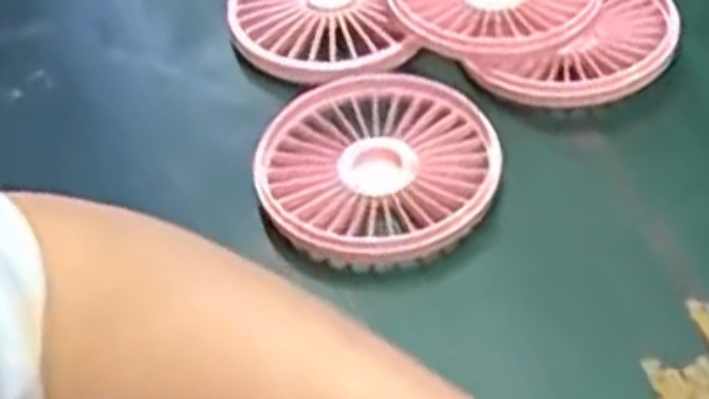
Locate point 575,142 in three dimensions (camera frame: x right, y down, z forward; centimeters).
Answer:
(8.4, -2.2, 44.5)

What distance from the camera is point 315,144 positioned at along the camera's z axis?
44.7 centimetres

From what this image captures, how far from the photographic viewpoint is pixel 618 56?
1.521 feet

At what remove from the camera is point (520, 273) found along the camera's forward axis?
1.355ft

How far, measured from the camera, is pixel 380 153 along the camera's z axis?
44.0cm

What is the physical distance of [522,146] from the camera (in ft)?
1.442

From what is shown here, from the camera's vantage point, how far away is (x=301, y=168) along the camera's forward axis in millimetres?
439

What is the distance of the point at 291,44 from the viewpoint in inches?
19.73

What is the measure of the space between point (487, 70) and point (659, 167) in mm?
78

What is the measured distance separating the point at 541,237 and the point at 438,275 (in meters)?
0.040

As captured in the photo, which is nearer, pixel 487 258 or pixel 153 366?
pixel 153 366

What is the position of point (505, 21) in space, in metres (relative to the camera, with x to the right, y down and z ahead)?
(0.063, -0.074, 0.485)

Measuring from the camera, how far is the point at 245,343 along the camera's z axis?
0.864 ft

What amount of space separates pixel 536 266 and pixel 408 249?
0.155 feet

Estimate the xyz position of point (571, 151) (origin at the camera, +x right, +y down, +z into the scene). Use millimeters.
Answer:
(82, -18, 443)

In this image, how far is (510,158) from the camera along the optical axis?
432mm

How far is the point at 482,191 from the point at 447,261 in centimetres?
2.9

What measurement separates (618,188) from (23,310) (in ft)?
0.764

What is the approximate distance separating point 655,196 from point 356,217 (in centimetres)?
11.2
